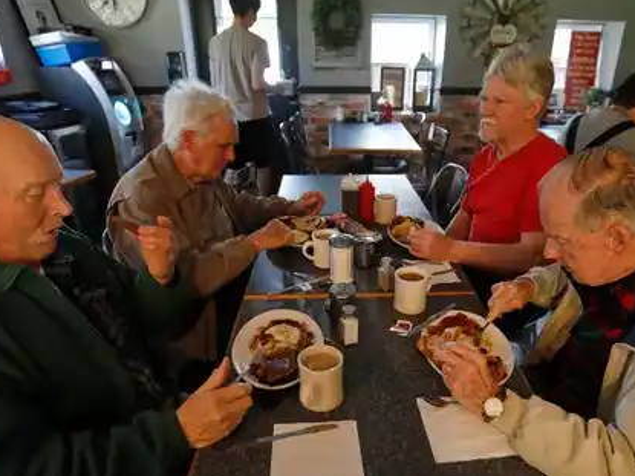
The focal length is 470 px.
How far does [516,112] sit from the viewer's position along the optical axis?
1.61 meters

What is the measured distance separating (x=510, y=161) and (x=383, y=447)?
3.89ft

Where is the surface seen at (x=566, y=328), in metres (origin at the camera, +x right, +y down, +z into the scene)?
(0.68, 0.24, 1.21)

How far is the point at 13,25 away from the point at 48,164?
4.59m

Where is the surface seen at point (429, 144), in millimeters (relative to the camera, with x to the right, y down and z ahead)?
(1011, -830, 4178)

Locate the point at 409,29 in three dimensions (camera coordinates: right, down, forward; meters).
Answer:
(1.07, -2.38, 5.44)

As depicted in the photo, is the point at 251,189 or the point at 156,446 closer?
the point at 156,446

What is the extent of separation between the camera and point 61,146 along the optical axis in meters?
4.37

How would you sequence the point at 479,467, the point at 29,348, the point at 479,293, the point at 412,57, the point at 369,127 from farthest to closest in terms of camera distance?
the point at 412,57
the point at 369,127
the point at 479,293
the point at 29,348
the point at 479,467

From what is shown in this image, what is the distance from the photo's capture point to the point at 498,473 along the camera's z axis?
2.63ft

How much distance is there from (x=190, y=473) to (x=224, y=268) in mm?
830

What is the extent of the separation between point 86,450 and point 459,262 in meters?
1.19

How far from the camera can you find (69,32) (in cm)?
472

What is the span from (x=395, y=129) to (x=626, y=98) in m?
2.36

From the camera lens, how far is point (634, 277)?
3.00 feet

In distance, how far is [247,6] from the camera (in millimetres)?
4082

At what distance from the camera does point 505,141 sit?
167cm

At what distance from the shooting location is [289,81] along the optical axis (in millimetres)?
5332

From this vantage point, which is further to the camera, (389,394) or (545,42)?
(545,42)

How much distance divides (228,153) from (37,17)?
4136mm

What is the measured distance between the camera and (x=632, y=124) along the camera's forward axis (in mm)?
2183

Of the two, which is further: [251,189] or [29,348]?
[251,189]

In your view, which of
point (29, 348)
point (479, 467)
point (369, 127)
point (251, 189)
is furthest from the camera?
point (369, 127)
